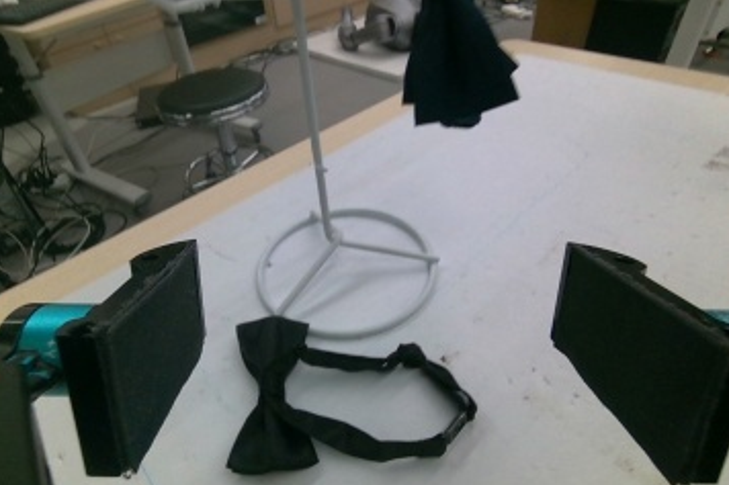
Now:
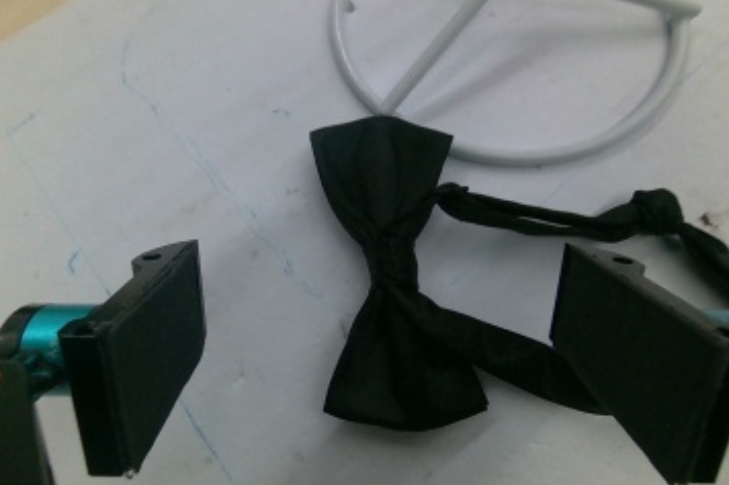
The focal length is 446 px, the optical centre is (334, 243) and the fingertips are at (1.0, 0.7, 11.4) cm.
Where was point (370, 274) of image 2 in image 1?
[258, 392]
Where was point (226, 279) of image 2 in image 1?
[184, 405]
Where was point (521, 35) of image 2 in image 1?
[354, 274]
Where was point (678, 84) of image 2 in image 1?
[432, 294]
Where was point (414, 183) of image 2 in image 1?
[287, 346]
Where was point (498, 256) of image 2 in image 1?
[333, 386]
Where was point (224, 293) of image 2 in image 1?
[181, 413]
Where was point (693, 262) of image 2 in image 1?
[434, 382]
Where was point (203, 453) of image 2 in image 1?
out of view
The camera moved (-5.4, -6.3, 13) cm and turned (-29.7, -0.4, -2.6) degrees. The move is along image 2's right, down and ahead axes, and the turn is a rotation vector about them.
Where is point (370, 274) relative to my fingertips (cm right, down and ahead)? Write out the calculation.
Same point in image 1: (258, 392)
Lens distortion: small
With the camera's turn undone = (258, 392) rotated by (29.7, 0.4, 2.6) degrees = (262, 151)
Parallax in y = 151 - 274 = -123 px
Pixels from centre = 151 - 243 = -92 px
Depth = (focal length * move down - pixels from centre * move ahead) / parallax = (446 * (-6.3) - (-92) * 13) / (-123) = (-2809.8 - (-1196)) / (-123) = -1613.8 / (-123) = 13.1 cm
Right of the camera = (x - centre x) * depth / focal length = (370 - 334) * 13.1 / 446 = 1.1 cm
Down from the camera = (y - centre y) * depth / focal length = (274 - 243) * 13.1 / 446 = 0.9 cm
From the fingertips = (right, down, depth) - fingertips = (1.1, 0.9, 13.1) - (1.0, 0.7, 11.4) = (0.1, 0.2, 1.7) cm
Would closing now pinch that exact spot? no
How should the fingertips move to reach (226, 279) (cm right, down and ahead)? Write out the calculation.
Same point in image 1: (184, 405)
Lens distortion: small
With the camera's turn undone = (184, 405) rotated by (29.7, 0.4, 2.6) degrees = (192, 160)
Parallax in y = 160 - 279 = -119 px
Pixels from centre = 160 - 243 = -83 px
Depth = (focal length * move down - pixels from centre * move ahead) / parallax = (446 * (-6.3) - (-83) * 13) / (-119) = (-2809.8 - (-1079)) / (-119) = -1730.8 / (-119) = 14.5 cm
Right of the camera = (x - centre x) * depth / focal length = (226 - 334) * 14.5 / 446 = -3.5 cm
Down from the camera = (y - centre y) * depth / focal length = (279 - 243) * 14.5 / 446 = 1.2 cm
From the fingertips = (right, down, depth) - fingertips = (-3.5, 1.2, 14.5) - (1.0, 0.7, 11.4) = (-4.5, 0.5, 3.1) cm
Would closing now pinch that exact spot? no
